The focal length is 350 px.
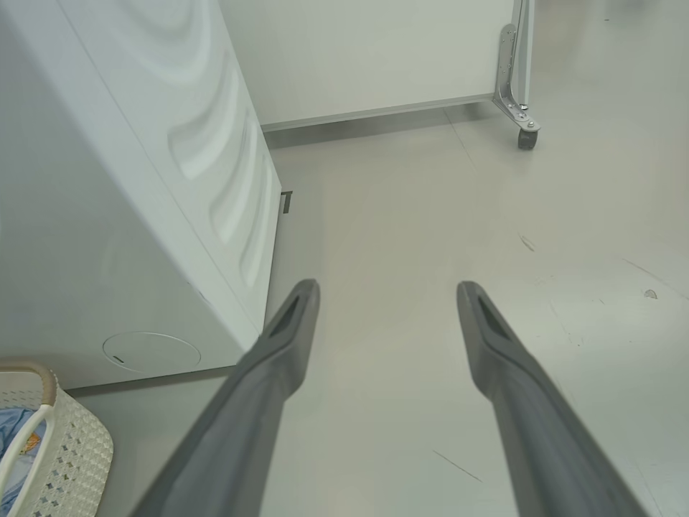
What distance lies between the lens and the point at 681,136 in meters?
0.796

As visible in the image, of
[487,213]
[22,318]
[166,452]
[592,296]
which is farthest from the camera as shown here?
[487,213]

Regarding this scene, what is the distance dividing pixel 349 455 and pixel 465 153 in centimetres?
72.6

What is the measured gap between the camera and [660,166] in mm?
729

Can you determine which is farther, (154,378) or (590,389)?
(154,378)

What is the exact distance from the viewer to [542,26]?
4.880 feet

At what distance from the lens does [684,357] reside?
0.444 m

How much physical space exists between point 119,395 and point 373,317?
1.284 ft

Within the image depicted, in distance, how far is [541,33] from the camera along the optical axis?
1.435m

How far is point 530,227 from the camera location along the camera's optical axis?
2.146ft

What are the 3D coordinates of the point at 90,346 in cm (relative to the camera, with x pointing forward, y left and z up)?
(44.2, 31.1, -10.7)

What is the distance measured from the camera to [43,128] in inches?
9.96

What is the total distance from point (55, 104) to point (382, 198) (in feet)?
1.979

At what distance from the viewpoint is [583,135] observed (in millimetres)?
851

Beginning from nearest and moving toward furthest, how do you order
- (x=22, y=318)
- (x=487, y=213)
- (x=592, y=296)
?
1. (x=22, y=318)
2. (x=592, y=296)
3. (x=487, y=213)

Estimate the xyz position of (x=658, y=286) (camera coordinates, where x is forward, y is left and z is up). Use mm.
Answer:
(526, -509, -46)

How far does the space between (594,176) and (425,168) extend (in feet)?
1.239

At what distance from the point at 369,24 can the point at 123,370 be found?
80.0 cm

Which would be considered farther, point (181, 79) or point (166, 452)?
point (166, 452)

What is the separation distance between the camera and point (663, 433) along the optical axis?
0.388 m

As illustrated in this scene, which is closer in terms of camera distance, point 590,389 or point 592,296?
point 590,389

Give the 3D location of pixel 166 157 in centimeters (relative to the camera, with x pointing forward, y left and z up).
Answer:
(36.0, 17.9, 10.1)

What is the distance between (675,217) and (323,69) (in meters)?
0.803
